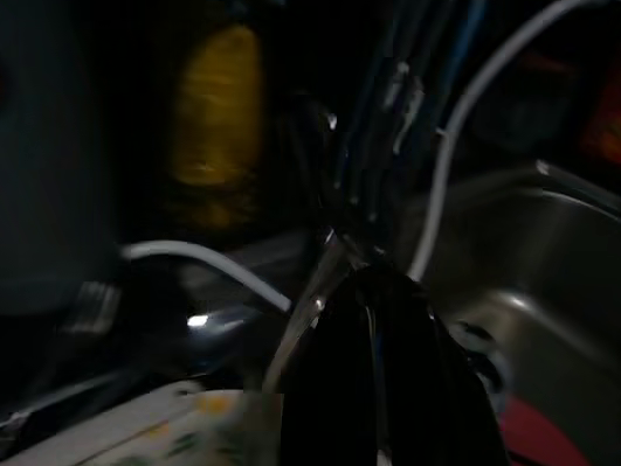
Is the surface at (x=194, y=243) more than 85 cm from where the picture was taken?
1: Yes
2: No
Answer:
2
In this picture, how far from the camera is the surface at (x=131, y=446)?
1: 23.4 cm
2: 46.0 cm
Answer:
1
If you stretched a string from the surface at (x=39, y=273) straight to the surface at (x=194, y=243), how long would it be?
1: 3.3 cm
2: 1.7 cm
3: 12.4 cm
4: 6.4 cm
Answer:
3
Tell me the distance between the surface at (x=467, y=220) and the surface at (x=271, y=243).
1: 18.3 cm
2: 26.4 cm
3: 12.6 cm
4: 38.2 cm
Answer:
2
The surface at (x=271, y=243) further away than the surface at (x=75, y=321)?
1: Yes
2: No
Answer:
1
